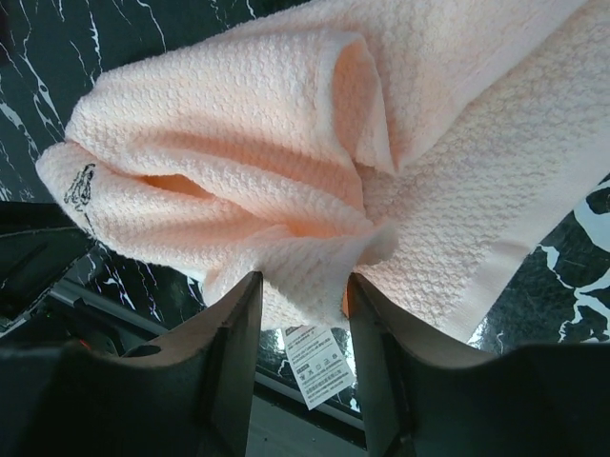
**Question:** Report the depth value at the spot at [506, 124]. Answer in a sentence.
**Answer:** The spot at [506, 124] sits 13.4 centimetres from the camera.

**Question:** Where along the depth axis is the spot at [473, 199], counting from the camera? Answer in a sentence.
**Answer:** The distance between the lens and the spot at [473, 199] is 15.2 centimetres.

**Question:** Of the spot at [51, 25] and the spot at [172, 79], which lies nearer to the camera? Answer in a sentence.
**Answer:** When the spot at [51, 25] and the spot at [172, 79] are compared by distance to the camera, the closer is the spot at [172, 79].

